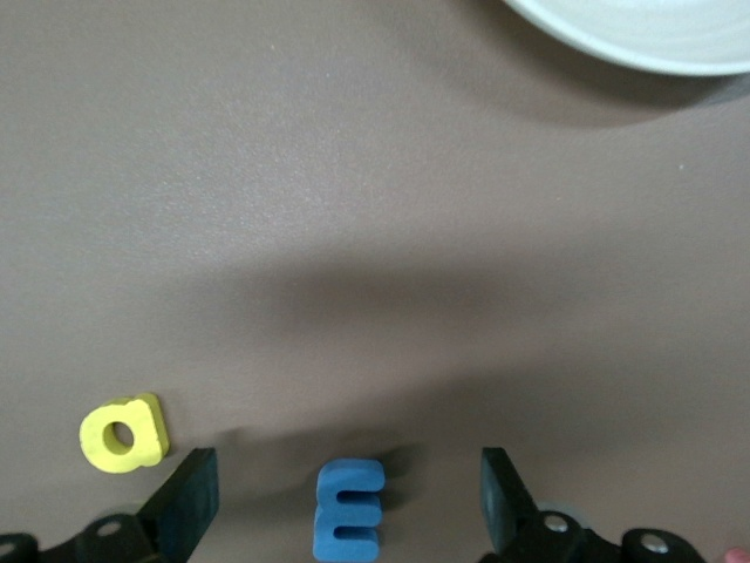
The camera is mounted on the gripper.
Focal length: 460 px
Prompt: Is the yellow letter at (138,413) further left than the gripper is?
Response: Yes.

